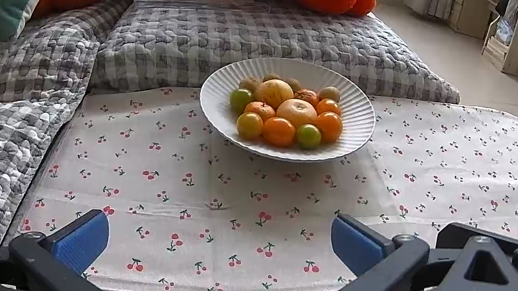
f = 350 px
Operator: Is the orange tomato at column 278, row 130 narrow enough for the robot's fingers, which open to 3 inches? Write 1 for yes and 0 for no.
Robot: 1
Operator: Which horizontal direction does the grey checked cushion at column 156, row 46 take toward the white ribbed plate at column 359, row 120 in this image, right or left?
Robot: right
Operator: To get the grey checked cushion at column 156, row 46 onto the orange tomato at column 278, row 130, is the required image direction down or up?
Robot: down
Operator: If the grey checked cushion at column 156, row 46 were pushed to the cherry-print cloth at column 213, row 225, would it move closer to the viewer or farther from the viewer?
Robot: closer
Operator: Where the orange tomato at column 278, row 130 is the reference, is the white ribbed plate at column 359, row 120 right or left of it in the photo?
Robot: right
